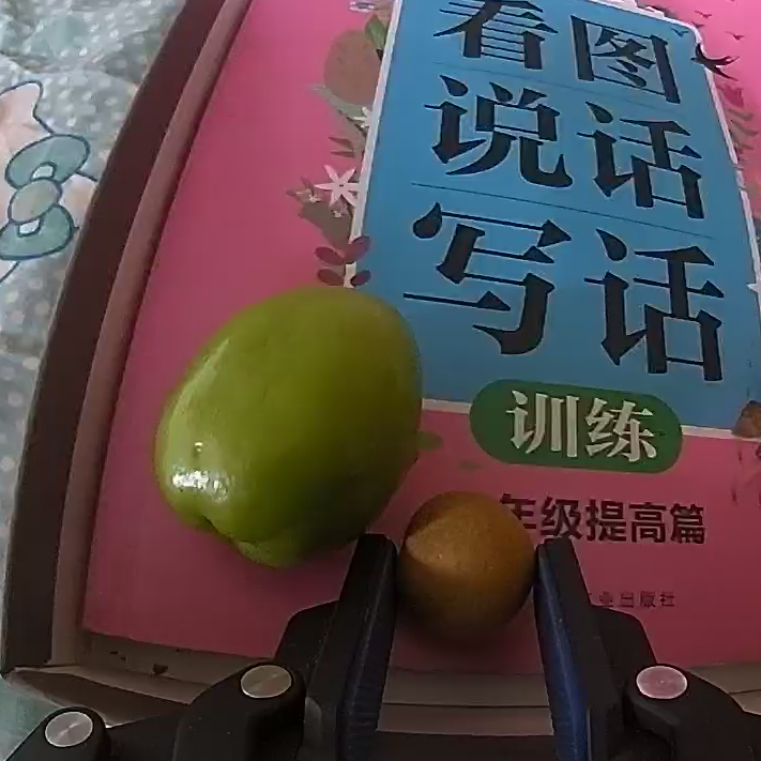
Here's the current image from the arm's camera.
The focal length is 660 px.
<question>In the wrist camera image, does the kiwi need to be moved right or left to be at the large green fruit at (293,427)?</question>
<answer>left</answer>
<question>Is the large green fruit at (293,427) too wide for a parallel gripper with a 6.4cm stroke? Reply YES or NO.</question>
<answer>NO</answer>
<question>right or left: where does the pink book have to go to get to the kiwi?</question>
<answer>right</answer>
<question>The large green fruit at (293,427) is fixed in place. Closer to the camera or farther from it: which way does the pink book have to go to reach it?</question>
<answer>closer</answer>
<question>With respect to the large green fruit at (293,427), does the kiwi appear down or up in the frame?</question>
<answer>down</answer>
<question>i need to know: does the pink book go farther from the camera or closer to the camera when it's moved to the kiwi?</question>
<answer>closer</answer>
<question>Relative to the photo, should the pink book be pushed down or up so it arrives at the kiwi?</question>
<answer>down</answer>
